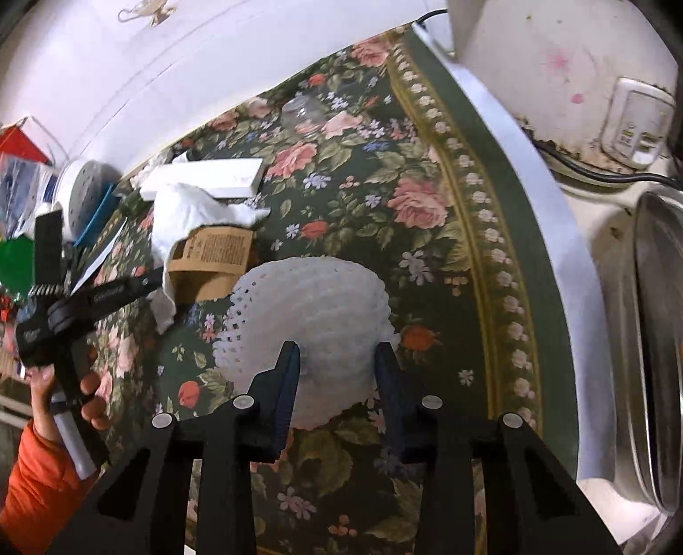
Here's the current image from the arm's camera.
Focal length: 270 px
Operator: Work out how far the surface at (x=382, y=385) is from the camera's viewpoint. (Unit: metres)
Robot: 0.095 m
Operator: Can you tell how far the surface at (x=337, y=245) is from the camera in metres?
Robot: 0.206 m
Operator: How far away does the surface at (x=223, y=164) sit from the point where this was shot in metres?
Robot: 0.266 m
Operator: closer to camera: the surface at (x=547, y=317) or the surface at (x=333, y=49)?
Robot: The surface at (x=547, y=317)
Operator: What's the distance from my viewpoint to the surface at (x=281, y=373) in metres?
Robot: 0.090 m
Operator: How far from the camera would you say the surface at (x=179, y=131) is in metres?
Robot: 0.382 m
